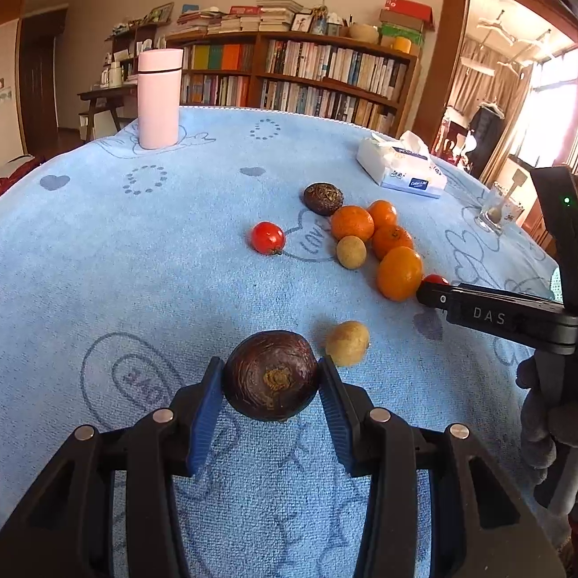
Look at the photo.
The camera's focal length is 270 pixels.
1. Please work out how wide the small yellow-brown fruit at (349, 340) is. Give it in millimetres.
26
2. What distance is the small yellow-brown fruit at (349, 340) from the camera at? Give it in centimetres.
14.8
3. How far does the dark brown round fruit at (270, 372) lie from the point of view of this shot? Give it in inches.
4.2
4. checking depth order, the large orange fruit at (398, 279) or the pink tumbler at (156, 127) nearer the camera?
large orange fruit
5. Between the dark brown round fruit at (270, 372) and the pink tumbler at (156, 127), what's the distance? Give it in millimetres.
385
